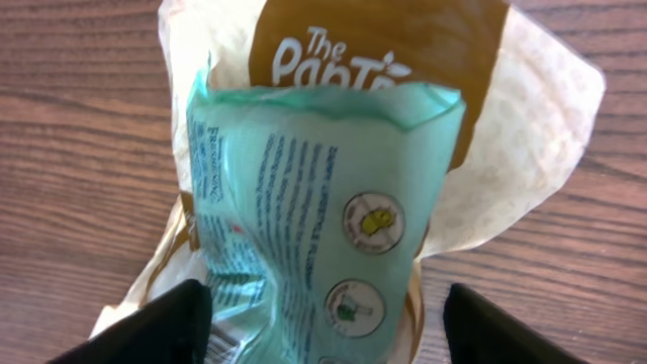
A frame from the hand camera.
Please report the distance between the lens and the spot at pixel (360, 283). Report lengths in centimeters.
~7.3 centimeters.
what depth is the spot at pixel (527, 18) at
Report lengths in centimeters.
~10.4 centimeters.
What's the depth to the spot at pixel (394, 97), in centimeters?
~7.2 centimeters.
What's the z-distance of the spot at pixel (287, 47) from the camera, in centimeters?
~9.5 centimeters.
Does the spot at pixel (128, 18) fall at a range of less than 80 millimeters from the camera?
No.
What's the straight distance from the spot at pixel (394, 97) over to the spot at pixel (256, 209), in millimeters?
~41 millimeters.
